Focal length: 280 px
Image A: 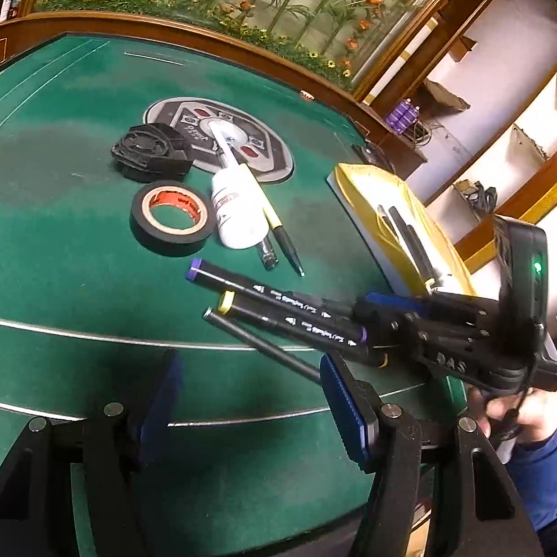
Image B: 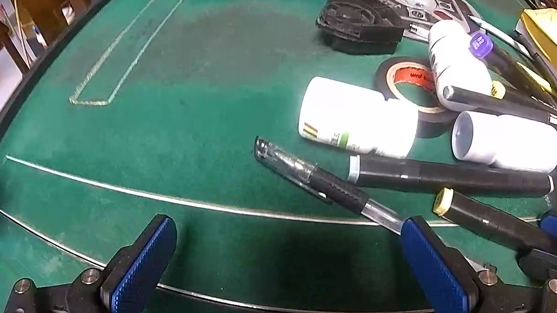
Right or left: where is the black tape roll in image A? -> Left.
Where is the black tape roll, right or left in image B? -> Right.
